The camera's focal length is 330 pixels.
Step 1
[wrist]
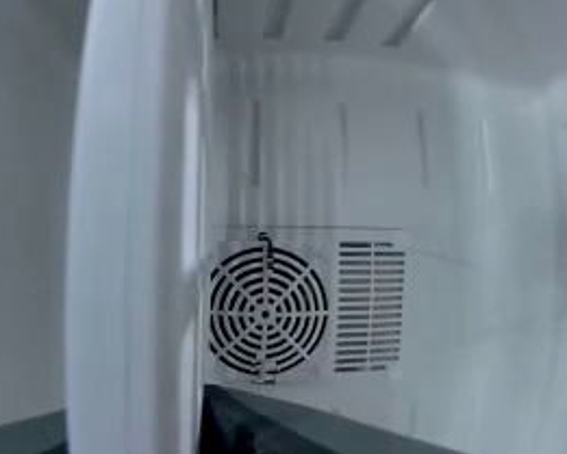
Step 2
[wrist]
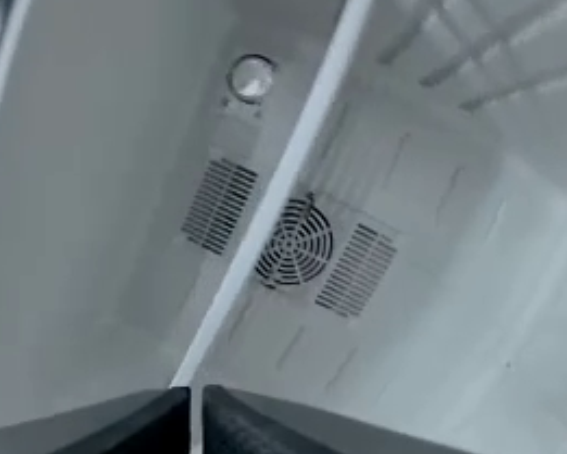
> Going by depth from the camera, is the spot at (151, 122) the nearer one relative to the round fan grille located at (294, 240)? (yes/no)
Yes
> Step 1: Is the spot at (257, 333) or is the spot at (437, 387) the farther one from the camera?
spot at (437, 387)
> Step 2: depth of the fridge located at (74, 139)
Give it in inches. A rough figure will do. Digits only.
6
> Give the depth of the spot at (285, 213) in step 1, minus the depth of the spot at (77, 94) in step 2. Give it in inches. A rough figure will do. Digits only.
3
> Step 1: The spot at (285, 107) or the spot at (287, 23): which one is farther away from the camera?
spot at (285, 107)
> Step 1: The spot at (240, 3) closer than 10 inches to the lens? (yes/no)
Yes
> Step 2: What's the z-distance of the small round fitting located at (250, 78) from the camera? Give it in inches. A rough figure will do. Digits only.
11
